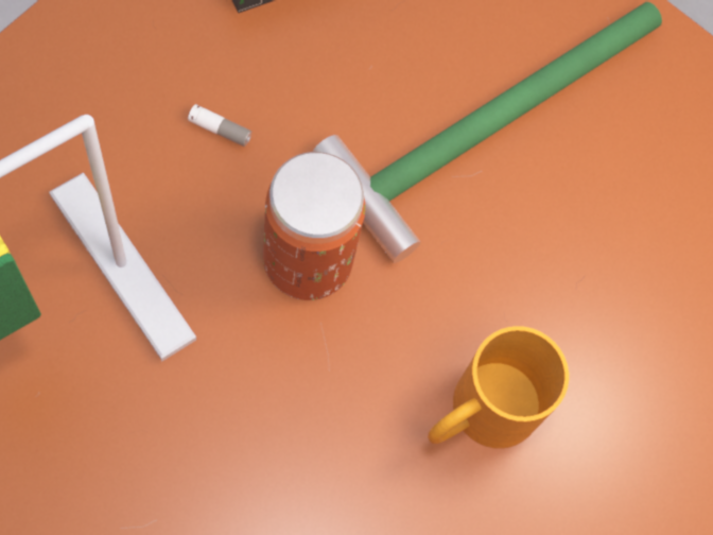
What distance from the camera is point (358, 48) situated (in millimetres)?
1065

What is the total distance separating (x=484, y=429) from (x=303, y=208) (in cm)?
21.0

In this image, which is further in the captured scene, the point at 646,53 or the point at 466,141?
the point at 646,53

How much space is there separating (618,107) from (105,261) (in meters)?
0.442

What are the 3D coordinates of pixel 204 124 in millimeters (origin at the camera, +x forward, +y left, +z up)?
(1017, 121, 114)

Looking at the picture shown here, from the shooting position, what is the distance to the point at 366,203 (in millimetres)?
990

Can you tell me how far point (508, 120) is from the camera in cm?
103.4

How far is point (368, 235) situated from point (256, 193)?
0.312 feet

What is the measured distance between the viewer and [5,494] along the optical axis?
91.5 centimetres

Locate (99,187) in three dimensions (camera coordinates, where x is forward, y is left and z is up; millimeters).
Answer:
(828, 166, 52)

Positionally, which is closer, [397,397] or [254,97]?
[397,397]

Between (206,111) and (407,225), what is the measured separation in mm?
186

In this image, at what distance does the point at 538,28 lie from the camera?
1088mm

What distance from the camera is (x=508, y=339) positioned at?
3.003ft

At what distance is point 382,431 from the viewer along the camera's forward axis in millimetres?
954

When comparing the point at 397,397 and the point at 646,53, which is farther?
the point at 646,53

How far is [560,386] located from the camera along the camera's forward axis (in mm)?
896

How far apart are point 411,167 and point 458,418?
0.222 metres

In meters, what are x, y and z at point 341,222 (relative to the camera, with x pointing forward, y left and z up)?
(0.867, 0.010, 0.031)

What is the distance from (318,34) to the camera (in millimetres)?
1067

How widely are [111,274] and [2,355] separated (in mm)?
99
